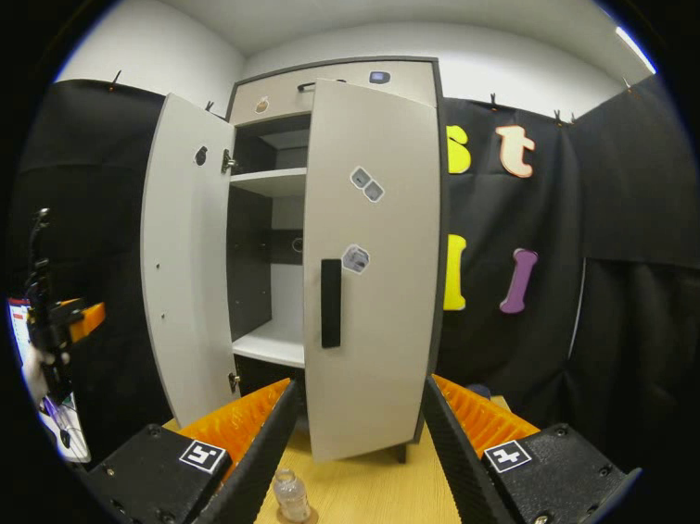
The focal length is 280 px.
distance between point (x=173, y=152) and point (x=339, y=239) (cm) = 39
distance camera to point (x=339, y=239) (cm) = 43
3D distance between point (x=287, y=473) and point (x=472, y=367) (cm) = 94
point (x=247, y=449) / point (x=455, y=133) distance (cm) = 122
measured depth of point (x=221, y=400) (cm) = 59
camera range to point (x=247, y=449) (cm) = 7
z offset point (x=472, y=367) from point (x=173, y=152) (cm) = 61
